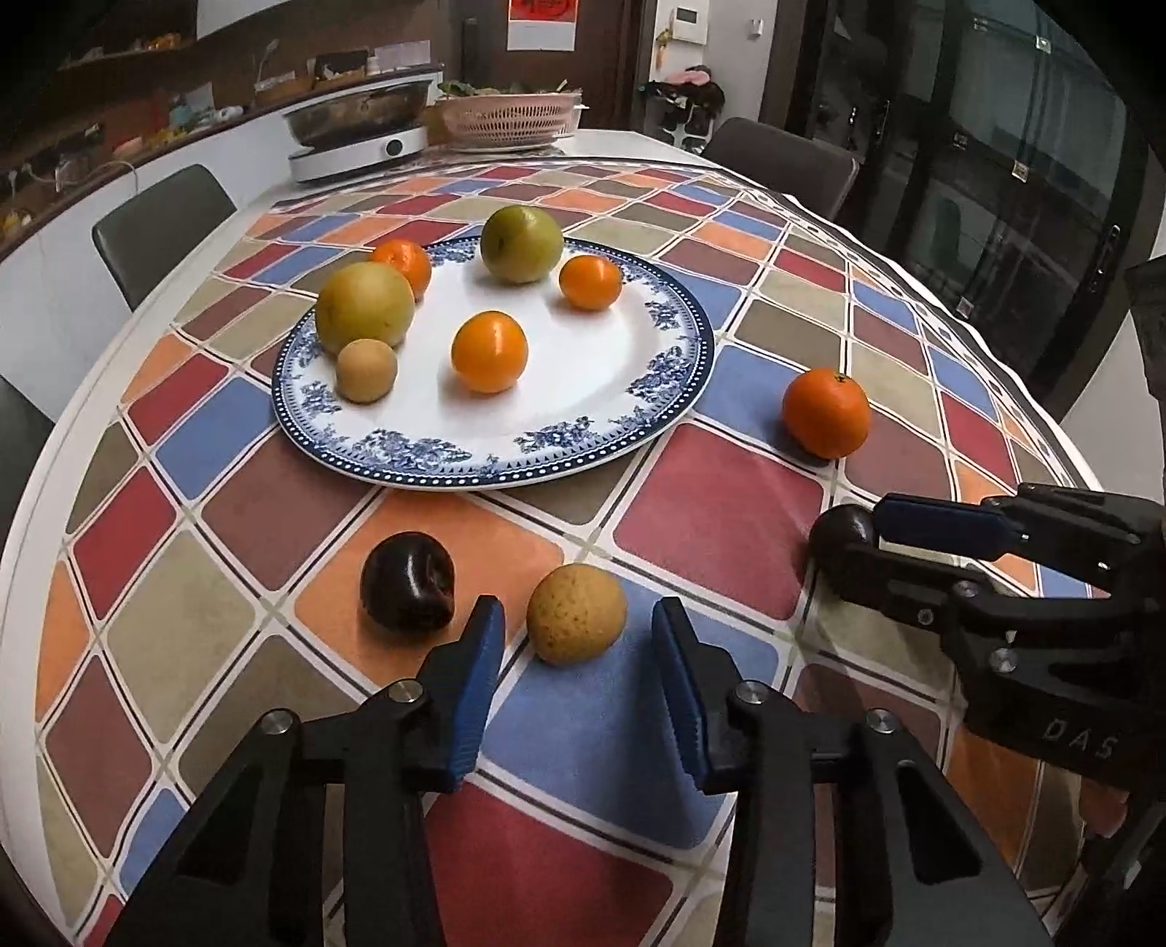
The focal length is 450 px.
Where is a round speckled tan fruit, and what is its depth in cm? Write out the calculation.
Location: (576, 613)
Edges: (528, 630), (624, 594)
Apparent size = √((624 - 528)² + (630 - 594)²) = 103 px
Physical size ≈ 2.6 cm
Depth = focal length × physical size / apparent size = 450 × 2.6 / 103 = 11.4 cm
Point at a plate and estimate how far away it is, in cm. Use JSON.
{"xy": [609, 379], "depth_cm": 18.9}
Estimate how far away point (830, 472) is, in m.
0.17
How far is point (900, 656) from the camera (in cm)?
12.0
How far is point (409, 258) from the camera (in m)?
0.21
